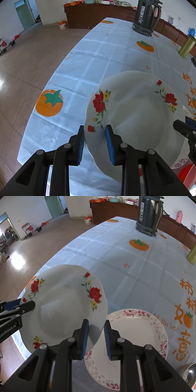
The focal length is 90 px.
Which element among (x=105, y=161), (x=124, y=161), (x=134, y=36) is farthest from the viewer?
(x=134, y=36)

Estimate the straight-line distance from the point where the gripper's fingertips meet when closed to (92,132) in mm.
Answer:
17

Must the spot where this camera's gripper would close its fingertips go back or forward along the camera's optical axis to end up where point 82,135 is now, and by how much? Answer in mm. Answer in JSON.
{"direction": "back", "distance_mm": 32}

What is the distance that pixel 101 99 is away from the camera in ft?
0.424

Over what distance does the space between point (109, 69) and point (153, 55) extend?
0.234m

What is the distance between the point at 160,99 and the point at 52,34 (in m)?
2.917

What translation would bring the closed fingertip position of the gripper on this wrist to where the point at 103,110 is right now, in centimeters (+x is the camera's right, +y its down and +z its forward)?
(1.4, -2.5, 0.3)

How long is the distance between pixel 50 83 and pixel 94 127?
20.8cm

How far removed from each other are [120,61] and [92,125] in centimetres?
24.7

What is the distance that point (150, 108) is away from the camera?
0.474 feet

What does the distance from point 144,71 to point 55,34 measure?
268.9cm

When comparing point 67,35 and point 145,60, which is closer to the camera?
point 145,60

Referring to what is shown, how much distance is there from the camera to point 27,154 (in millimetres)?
160

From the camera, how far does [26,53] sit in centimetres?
165.1

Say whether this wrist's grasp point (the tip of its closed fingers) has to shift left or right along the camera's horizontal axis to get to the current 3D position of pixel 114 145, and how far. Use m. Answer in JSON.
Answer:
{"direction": "right", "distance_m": 0.021}

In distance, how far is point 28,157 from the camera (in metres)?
0.156

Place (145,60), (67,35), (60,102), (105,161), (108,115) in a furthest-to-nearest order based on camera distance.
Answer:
(67,35)
(145,60)
(60,102)
(108,115)
(105,161)

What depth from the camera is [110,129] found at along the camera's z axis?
10.5cm

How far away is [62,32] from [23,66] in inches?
53.06

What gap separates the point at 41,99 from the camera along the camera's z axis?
0.746ft

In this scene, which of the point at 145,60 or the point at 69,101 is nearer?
the point at 69,101

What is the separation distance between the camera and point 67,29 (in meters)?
2.022

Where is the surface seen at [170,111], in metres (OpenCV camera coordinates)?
(0.132, 0.022, 0.128)

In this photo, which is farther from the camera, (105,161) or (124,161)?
(105,161)

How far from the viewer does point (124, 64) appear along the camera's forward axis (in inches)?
11.03

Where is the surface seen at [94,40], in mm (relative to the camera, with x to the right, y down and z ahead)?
(-12, -246, 343)

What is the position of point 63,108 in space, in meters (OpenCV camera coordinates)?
(-0.086, 0.025, 0.218)
